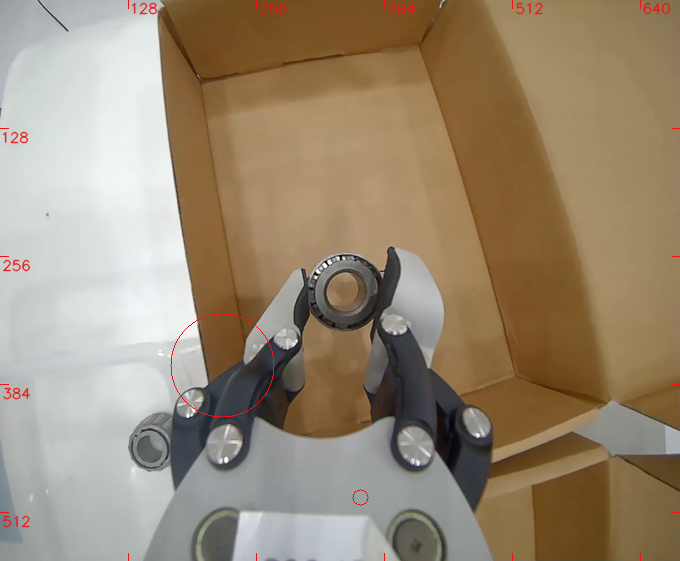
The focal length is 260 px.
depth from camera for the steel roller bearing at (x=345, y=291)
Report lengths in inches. 7.6 inches
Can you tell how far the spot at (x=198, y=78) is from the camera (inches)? 8.0 inches
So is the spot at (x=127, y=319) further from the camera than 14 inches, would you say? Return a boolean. False
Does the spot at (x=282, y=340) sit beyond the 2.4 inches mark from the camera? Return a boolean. True
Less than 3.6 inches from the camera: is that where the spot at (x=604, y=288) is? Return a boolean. False
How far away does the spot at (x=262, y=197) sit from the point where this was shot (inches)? 7.8 inches
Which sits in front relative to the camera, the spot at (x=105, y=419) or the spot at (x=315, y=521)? The spot at (x=315, y=521)
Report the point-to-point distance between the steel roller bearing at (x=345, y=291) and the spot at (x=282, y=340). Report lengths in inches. 4.3 inches
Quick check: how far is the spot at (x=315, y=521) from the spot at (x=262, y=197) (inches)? 7.6 inches
